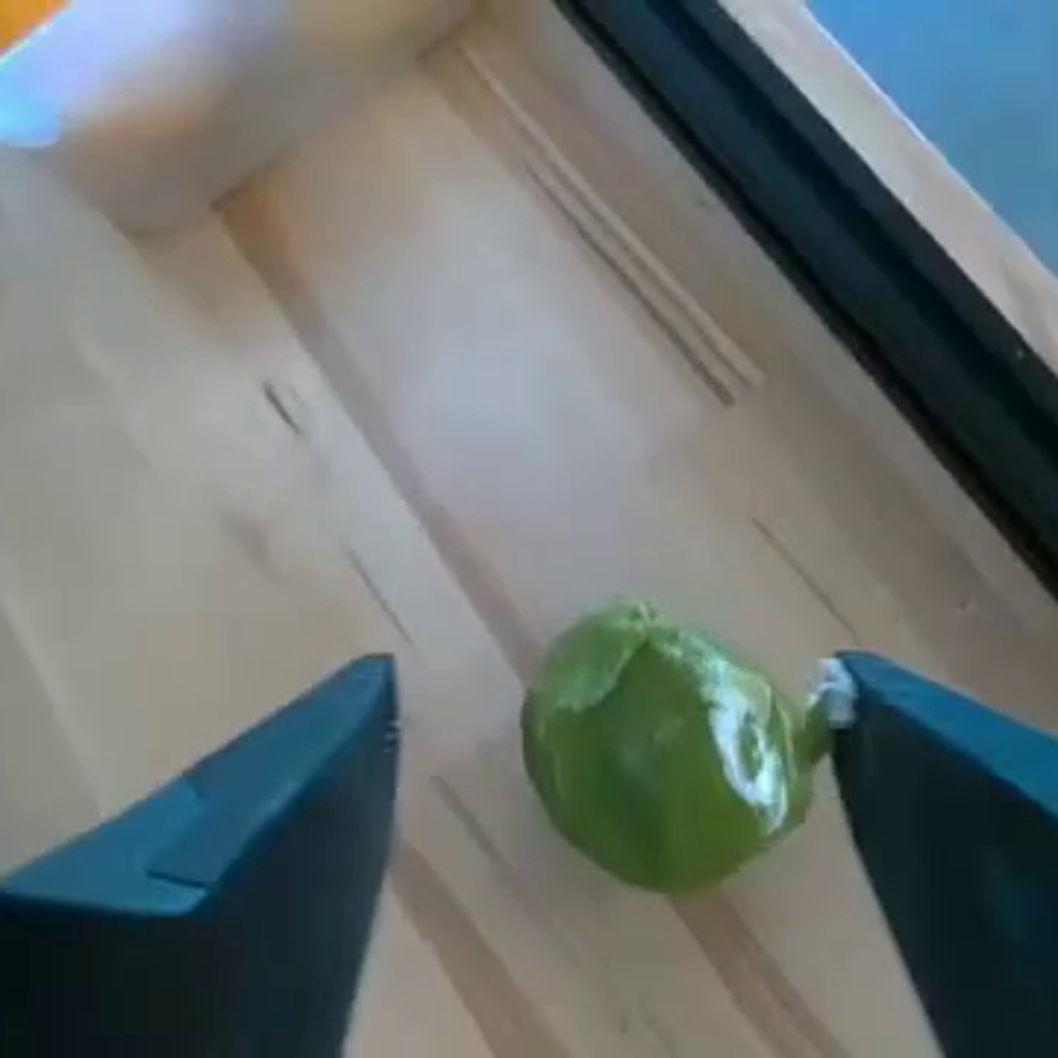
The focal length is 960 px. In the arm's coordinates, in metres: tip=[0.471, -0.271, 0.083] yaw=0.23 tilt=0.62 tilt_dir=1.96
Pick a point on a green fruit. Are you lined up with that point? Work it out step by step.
Green fruit: at (665, 745)
Where the gripper would land if lowered vertically: (639, 715)
Offset right in the image ≈ 0.004 m
Offset up in the image ≈ -0.005 m
Image right, in the arm's axes = (cos(yaw), sin(yaw)) = (cos(0.23), sin(0.23)) = (0.974, 0.228)
Image up, in the arm's axes = (-sin(yaw), cos(yaw)) = (-0.228, 0.974)
Move = offset right · image right + offset up · image up = 0.004 · (0.974, 0.228) + (-0.005) · (-0.228, 0.974) = (0.005, -0.004) m
Target = tip + move = (0.471, -0.271) + (0.005, -0.004) = (0.476, -0.275) m
Distance to move = √(0.005² + (-0.004)²) = 0.006 m
Lined up (within 0.02 m)? 0.006 < 0.02, so yes
